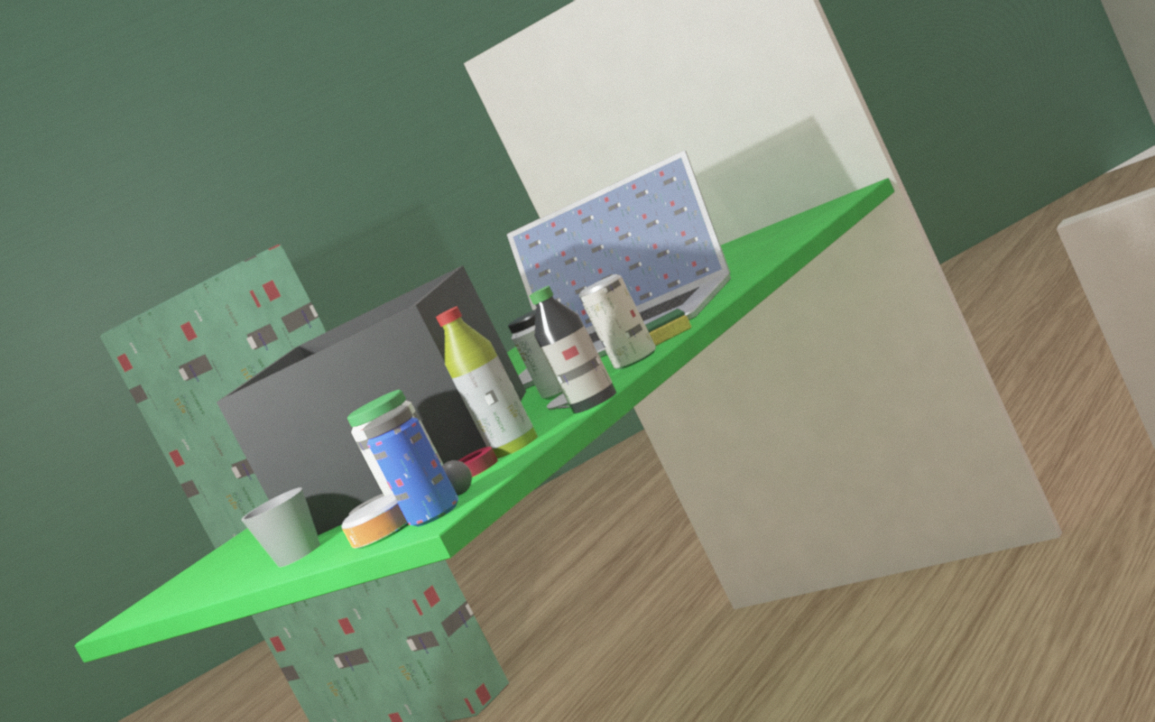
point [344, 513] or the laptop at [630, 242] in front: Point [344, 513].
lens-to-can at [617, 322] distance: 216cm.
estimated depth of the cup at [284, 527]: 195cm.
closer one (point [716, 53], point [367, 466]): Point [367, 466].
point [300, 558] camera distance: 197cm.
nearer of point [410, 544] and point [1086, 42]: Point [410, 544].
